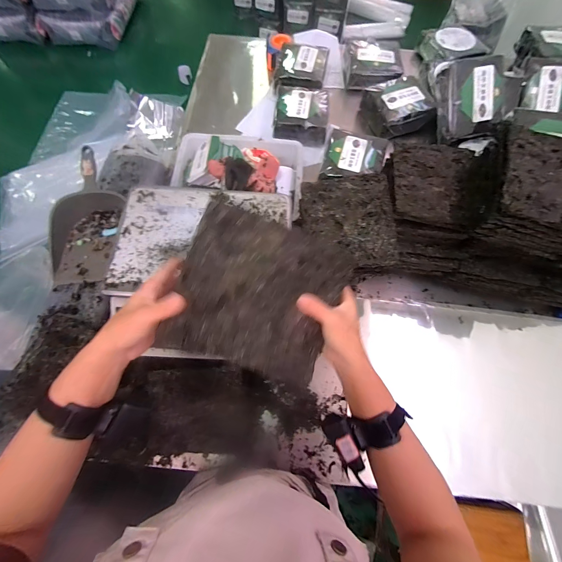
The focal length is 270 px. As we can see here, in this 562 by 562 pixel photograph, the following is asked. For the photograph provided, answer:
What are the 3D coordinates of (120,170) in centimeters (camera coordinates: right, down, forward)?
(-47.1, -32.5, 80.1)

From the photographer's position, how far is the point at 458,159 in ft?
1.974

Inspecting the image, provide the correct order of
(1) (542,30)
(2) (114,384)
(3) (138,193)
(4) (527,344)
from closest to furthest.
(2) (114,384), (3) (138,193), (4) (527,344), (1) (542,30)

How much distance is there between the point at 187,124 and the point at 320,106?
0.565 meters

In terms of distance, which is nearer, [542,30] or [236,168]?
[236,168]

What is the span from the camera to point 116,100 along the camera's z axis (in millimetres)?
1721

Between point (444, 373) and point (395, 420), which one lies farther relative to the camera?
point (444, 373)

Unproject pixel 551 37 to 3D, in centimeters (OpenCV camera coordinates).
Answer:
(89.3, -80.5, 90.0)

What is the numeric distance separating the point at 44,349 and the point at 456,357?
0.993m

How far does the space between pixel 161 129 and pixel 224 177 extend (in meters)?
1.391

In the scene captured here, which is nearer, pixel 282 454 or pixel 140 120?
pixel 282 454

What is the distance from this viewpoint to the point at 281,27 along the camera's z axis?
1843mm

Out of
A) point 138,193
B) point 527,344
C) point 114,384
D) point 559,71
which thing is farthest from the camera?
point 559,71

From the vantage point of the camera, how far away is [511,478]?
0.621 m

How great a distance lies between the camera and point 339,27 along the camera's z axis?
1.686 m

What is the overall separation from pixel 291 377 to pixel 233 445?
0.198m

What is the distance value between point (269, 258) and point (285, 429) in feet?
1.677

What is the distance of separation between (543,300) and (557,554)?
123.1 centimetres

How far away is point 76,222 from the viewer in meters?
0.723

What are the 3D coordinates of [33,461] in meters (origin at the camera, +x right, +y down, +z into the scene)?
(-0.255, 0.186, 0.280)

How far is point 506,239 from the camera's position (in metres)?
0.523

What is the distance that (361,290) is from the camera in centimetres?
78.4

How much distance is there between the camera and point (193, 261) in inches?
12.08
